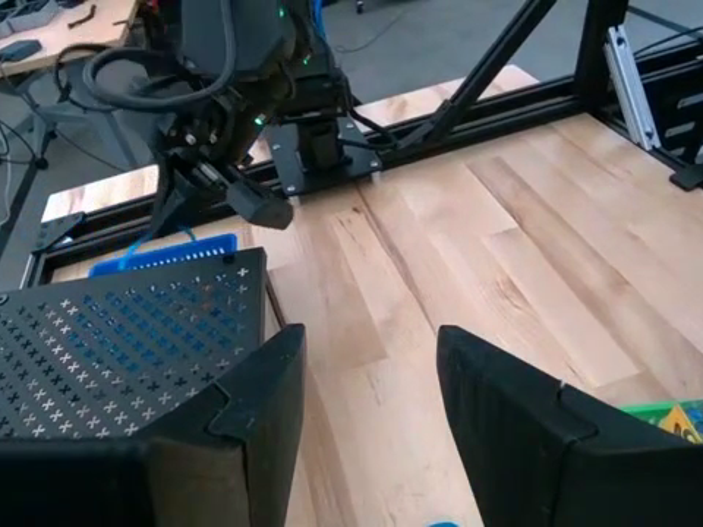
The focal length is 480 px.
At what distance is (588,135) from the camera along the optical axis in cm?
61.2

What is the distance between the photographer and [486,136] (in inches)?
24.83

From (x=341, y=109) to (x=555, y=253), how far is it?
0.915 ft

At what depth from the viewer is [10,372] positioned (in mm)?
278

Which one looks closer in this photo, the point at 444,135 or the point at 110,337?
the point at 110,337

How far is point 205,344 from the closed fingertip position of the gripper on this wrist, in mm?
192

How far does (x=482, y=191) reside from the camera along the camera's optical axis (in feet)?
1.842

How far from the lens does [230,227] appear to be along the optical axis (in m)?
0.576

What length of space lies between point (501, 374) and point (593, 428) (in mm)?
19

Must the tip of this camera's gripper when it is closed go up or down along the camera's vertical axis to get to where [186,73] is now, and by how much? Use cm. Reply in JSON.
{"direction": "up", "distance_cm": 14.8}

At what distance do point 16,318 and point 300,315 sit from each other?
23.5cm

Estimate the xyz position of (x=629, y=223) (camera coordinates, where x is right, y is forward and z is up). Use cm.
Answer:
(28.3, 49.4, 4.1)

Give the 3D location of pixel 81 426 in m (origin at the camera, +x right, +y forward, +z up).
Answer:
(-0.145, 0.246, -0.088)

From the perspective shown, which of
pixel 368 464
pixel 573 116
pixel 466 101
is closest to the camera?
pixel 368 464

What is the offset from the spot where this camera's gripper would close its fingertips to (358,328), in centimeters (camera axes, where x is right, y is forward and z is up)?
(0.0, 33.3, -4.1)

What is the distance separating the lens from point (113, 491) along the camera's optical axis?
0.034 m

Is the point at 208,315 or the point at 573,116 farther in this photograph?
the point at 573,116

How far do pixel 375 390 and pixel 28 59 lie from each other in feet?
5.234

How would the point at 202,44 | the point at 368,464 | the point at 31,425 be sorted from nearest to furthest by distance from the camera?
the point at 31,425 < the point at 202,44 < the point at 368,464

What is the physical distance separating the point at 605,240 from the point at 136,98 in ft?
1.437

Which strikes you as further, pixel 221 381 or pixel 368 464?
pixel 368 464

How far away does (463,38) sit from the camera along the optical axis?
9.260 ft

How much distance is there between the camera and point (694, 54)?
0.687 meters

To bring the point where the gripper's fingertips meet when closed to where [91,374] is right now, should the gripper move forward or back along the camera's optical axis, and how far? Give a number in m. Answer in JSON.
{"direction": "forward", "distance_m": 0.161}

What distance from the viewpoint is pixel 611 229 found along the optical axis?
1.607ft

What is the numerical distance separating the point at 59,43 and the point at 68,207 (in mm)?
1165

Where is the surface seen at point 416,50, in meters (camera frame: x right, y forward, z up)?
(0.380, 2.802, 1.251)
